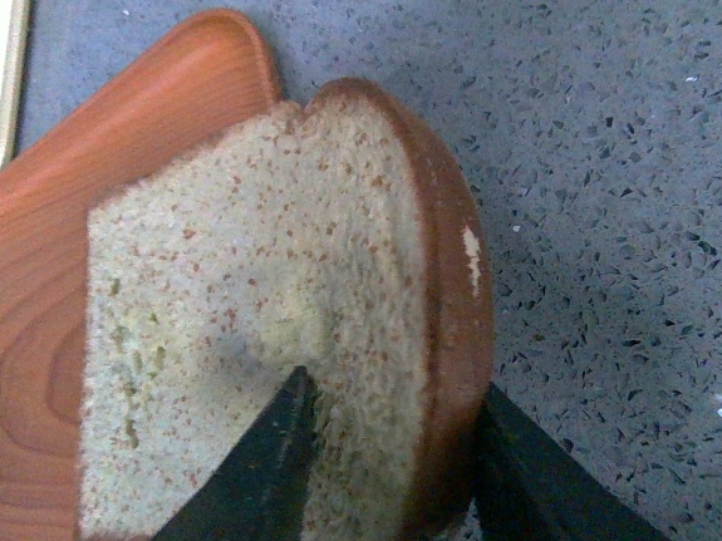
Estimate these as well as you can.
Compare the depth of the spot at (678, 158) and the spot at (298, 470). Which is farther? Answer: Farther: the spot at (678, 158)
Compare the depth of the spot at (263, 516) and the spot at (1, 102). Which is farther? Answer: Farther: the spot at (1, 102)
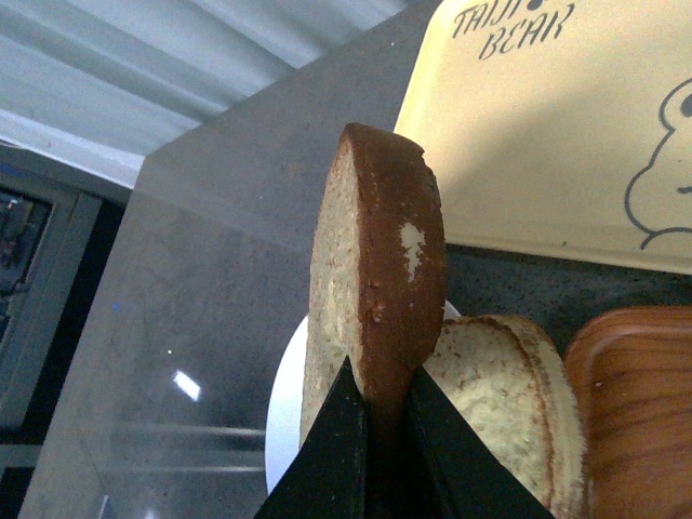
Compare the depth of the spot at (372, 345) and the spot at (159, 107). Which is farther? Answer: Farther: the spot at (159, 107)
Compare the depth of the spot at (576, 131) and the spot at (216, 92). Which is farther? Answer: Farther: the spot at (216, 92)
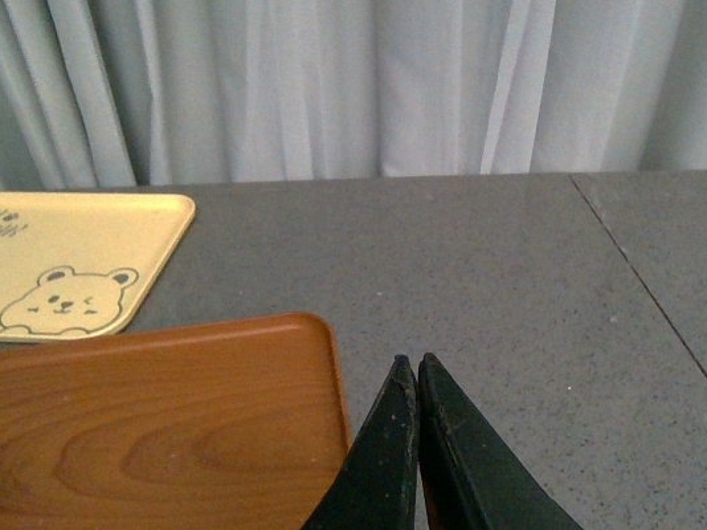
Compare the depth of the spot at (110, 362) and the spot at (548, 206). Which is farther? Answer: Farther: the spot at (548, 206)
Compare the depth of the spot at (19, 190) and the spot at (117, 9). Which is farther? Answer: Farther: the spot at (19, 190)
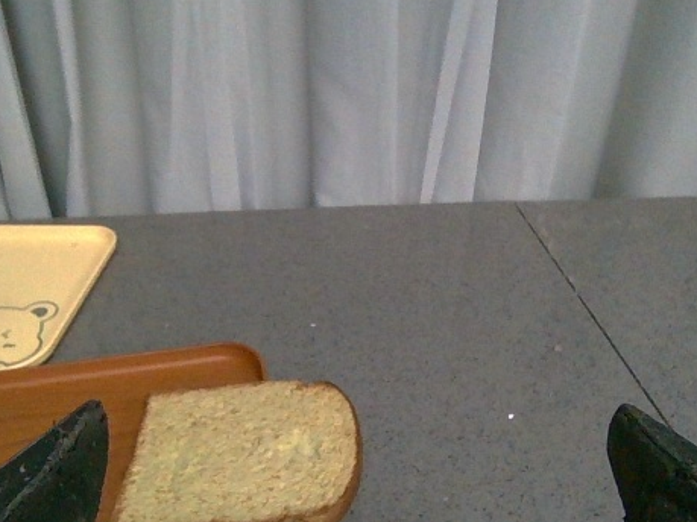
Compare the depth of the spot at (76, 146) and the spot at (662, 348). Which is farther? Answer: Farther: the spot at (76, 146)
Compare the depth of the spot at (99, 336) and the spot at (504, 220). Which is farther? Answer: Farther: the spot at (504, 220)
